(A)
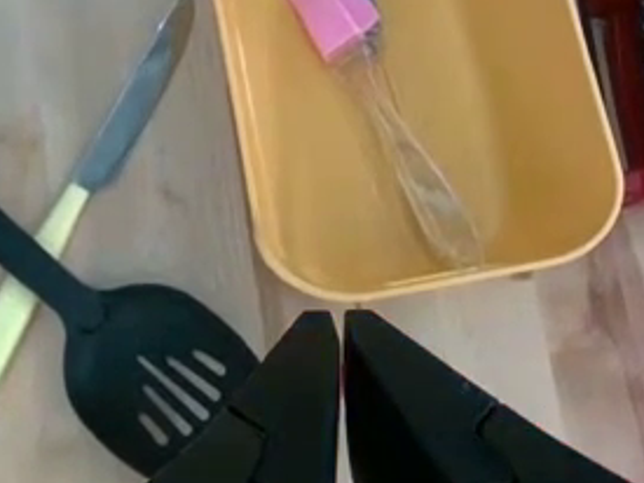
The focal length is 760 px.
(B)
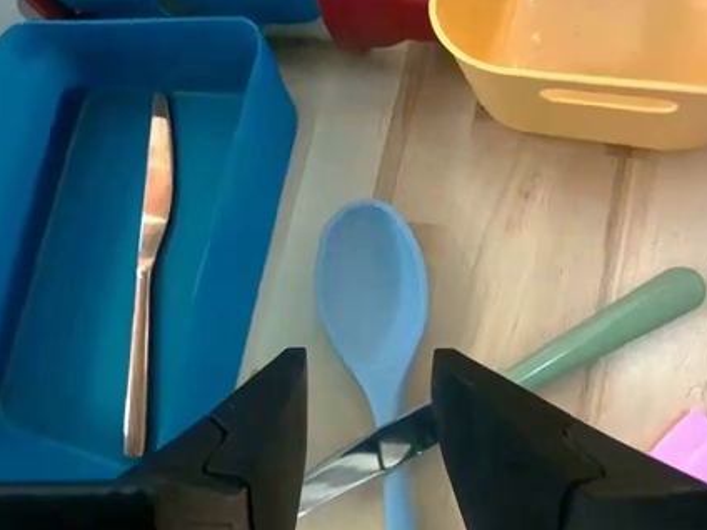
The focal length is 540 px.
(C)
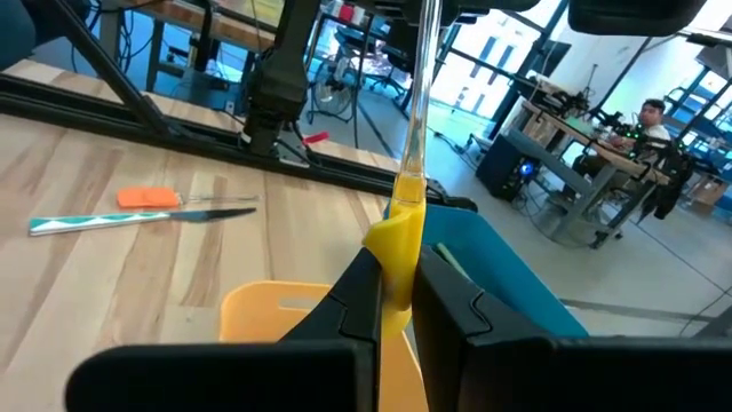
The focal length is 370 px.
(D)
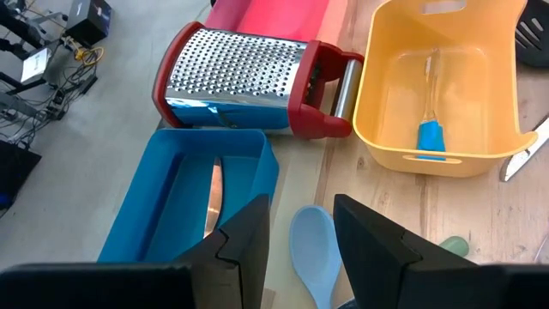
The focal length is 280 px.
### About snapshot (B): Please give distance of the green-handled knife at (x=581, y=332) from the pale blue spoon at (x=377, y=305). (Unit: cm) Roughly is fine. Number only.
9

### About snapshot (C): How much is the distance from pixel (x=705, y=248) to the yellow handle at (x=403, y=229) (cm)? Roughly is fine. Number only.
528

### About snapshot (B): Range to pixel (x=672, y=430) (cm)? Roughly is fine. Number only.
23

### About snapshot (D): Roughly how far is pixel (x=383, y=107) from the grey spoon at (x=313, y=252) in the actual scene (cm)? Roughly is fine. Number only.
20

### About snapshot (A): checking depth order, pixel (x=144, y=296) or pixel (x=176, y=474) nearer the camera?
pixel (x=176, y=474)

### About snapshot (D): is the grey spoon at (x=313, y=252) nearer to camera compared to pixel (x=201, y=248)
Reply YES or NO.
NO

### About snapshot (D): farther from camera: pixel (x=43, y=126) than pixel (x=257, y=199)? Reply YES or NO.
YES

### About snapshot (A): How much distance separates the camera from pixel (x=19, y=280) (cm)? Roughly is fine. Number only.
32

